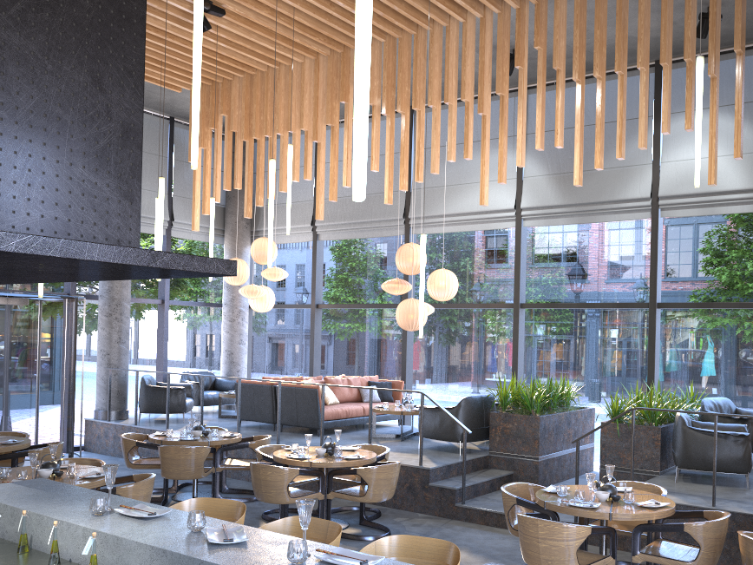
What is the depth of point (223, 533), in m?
3.429
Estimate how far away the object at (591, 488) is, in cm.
602.7
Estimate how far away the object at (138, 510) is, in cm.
384.1
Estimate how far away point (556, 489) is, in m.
6.433
